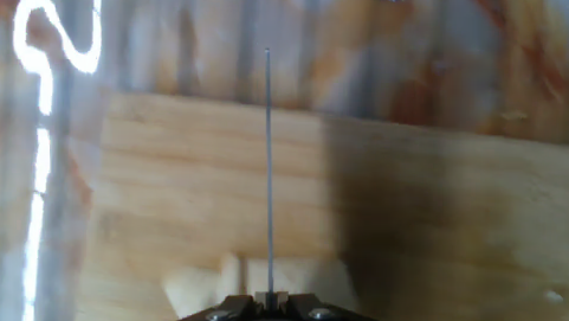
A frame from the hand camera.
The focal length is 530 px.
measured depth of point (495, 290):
31.4 cm.
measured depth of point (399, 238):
31.9 cm.
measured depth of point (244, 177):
32.8 cm.
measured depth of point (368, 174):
32.0 cm.
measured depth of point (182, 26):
34.4 cm.
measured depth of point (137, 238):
33.5 cm.
